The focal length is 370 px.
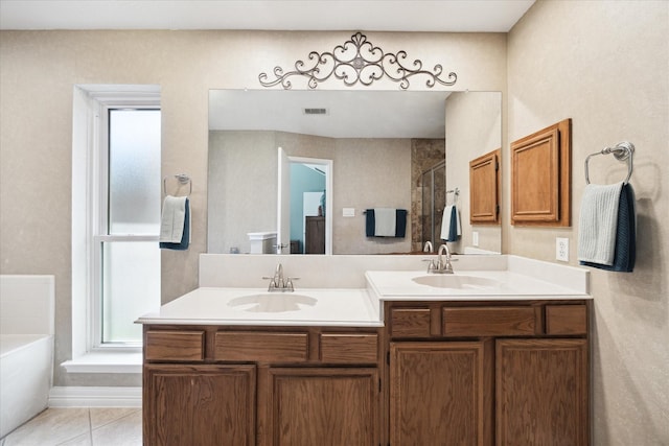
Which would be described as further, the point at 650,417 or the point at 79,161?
the point at 79,161

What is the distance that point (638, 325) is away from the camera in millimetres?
1344

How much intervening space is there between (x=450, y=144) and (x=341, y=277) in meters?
1.03

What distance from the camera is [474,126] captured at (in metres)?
2.24

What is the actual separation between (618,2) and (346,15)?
49.2 inches

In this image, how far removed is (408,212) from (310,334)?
101 cm

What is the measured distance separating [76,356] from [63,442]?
0.52 metres

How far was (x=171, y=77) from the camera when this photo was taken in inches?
87.4

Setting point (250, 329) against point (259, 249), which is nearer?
point (250, 329)

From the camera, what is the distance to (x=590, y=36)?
155 centimetres

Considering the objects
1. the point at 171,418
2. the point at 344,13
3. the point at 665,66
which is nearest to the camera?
the point at 665,66

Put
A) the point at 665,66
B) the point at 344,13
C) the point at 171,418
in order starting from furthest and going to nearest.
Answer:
the point at 344,13 → the point at 171,418 → the point at 665,66

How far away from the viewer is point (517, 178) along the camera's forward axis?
6.86ft

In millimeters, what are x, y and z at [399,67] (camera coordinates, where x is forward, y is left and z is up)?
(2217, -394, 940)

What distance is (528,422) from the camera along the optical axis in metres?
1.56

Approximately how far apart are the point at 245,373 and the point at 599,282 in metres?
1.53

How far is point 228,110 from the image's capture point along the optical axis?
2211 millimetres

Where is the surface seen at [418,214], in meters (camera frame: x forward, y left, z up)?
(2.21, -0.51, 0.05)

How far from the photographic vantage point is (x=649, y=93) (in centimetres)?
128

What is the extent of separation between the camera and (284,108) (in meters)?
2.22

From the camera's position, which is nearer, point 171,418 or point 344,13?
point 171,418

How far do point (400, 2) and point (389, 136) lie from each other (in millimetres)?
699

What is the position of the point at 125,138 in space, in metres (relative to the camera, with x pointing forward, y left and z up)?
(2.45, 1.39, 0.57)
